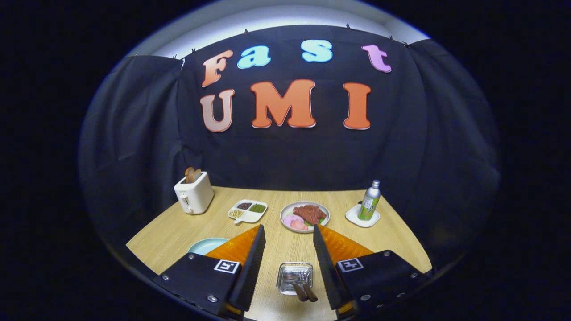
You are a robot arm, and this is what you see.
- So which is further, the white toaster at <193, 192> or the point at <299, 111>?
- The point at <299, 111>
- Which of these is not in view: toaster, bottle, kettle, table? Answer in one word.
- Kettle
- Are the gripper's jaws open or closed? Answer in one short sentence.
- The gripper's jaws are open.
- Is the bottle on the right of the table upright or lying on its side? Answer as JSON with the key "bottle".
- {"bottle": "upright"}
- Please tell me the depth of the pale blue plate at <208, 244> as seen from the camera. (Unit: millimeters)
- About 382 mm
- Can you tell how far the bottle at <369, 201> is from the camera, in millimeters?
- About 472 mm
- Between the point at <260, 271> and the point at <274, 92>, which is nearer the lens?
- The point at <260, 271>
